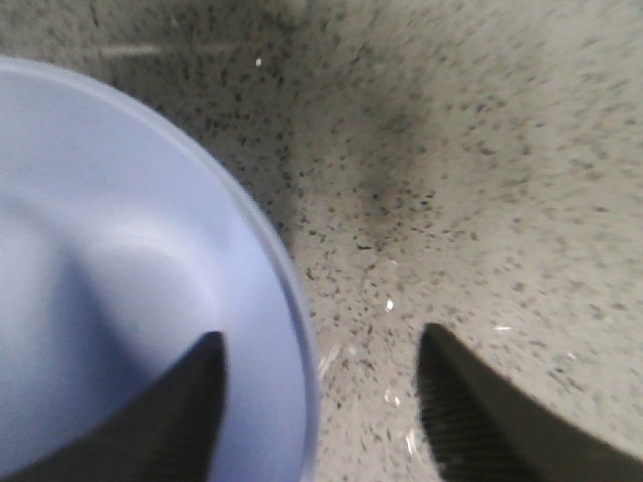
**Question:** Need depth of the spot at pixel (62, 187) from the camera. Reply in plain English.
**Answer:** The camera sees the spot at pixel (62, 187) at a depth of 15.6 cm.

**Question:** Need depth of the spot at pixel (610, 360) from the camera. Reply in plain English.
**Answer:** The camera sees the spot at pixel (610, 360) at a depth of 16.8 cm.

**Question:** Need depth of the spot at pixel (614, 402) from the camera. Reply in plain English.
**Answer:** The camera sees the spot at pixel (614, 402) at a depth of 16.9 cm.

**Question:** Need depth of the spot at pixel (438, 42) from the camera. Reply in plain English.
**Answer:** The camera sees the spot at pixel (438, 42) at a depth of 16.7 cm.

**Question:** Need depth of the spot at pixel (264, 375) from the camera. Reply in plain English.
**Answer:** The camera sees the spot at pixel (264, 375) at a depth of 15.0 cm.

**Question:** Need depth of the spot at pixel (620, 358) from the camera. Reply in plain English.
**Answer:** The camera sees the spot at pixel (620, 358) at a depth of 16.8 cm.

